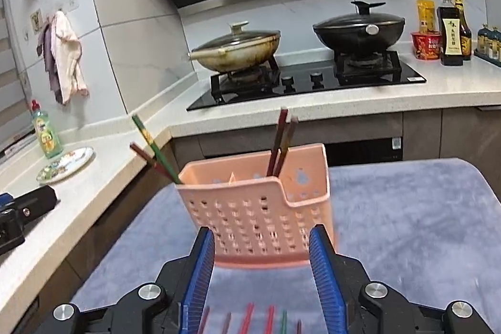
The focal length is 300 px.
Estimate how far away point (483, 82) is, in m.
0.68
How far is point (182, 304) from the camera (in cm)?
7.6
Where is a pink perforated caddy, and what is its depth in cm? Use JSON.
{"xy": [260, 209], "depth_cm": 34.2}
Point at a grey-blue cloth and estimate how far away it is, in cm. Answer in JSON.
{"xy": [427, 224], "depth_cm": 37.8}
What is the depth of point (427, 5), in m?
0.97
